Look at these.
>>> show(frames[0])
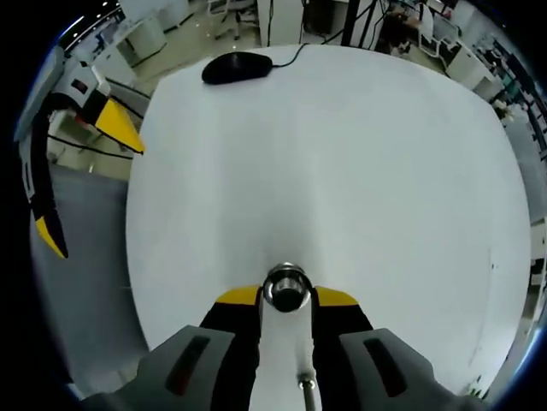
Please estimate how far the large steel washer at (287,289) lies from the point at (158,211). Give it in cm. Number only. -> 17.6
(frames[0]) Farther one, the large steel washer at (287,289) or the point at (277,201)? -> point at (277,201)
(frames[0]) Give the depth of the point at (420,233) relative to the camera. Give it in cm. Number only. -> 16.3
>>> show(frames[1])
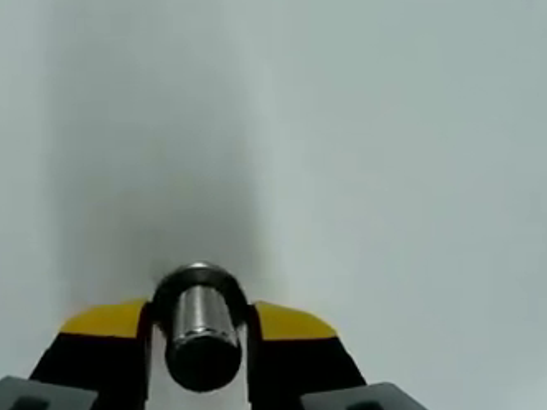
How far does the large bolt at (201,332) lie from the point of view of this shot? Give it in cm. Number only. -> 8.1
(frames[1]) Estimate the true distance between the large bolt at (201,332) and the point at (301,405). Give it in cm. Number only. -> 3.2
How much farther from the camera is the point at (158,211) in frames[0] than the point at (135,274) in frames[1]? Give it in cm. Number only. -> 4.4
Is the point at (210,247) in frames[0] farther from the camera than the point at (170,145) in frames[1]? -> Yep
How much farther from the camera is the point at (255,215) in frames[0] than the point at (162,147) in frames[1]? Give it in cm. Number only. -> 3.4
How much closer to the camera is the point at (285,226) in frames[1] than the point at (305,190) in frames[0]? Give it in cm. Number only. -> 2.7
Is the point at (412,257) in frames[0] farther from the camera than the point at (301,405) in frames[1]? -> Yep
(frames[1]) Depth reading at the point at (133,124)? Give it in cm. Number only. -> 13.9
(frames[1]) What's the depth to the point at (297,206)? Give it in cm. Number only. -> 15.3
